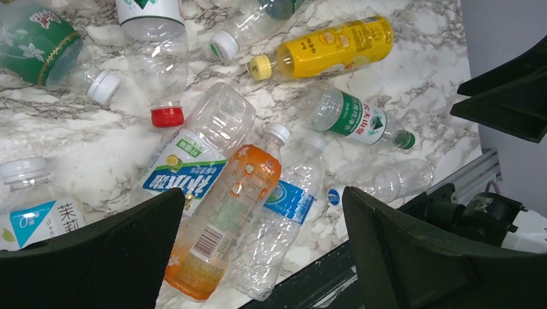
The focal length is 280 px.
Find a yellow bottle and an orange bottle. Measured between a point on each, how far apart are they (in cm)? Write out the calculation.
Yellow bottle: at (344, 46), depth ≈ 37.6 cm
Orange bottle: at (211, 233), depth ≈ 29.7 cm
Gap in the image plane ≈ 28.2 cm
Depth gap = 37.6 - 29.7 = 7.9 cm
Total distance = √(gap in the image plane² + depth gap²) = √(28.2² + 7.9²) = 29.3 cm
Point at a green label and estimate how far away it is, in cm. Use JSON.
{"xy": [37, 40], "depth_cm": 21.8}
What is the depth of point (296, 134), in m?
0.417
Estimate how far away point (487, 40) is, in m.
0.641
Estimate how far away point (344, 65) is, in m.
0.396
